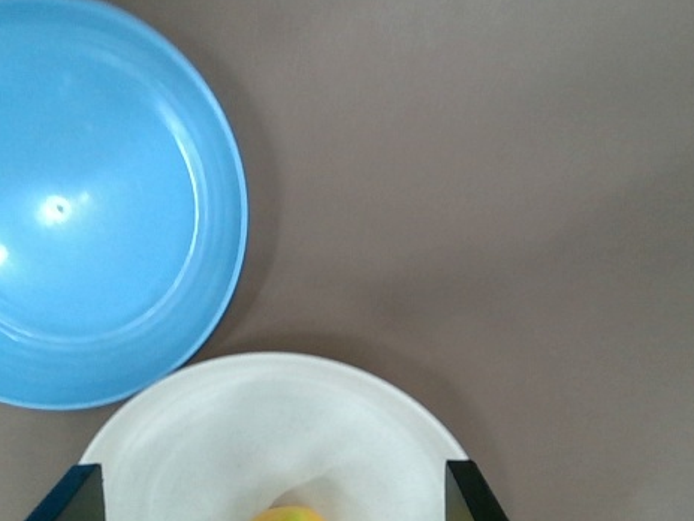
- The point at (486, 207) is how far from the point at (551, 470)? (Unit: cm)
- approx 15cm
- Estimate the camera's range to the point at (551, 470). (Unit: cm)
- Close to 31cm.
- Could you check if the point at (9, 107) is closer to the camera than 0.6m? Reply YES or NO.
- YES
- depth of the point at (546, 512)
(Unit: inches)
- 12in from the camera.
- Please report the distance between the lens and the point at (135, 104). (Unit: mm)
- Estimated at 264mm.
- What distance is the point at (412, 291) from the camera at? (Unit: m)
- I'd say 0.30m.
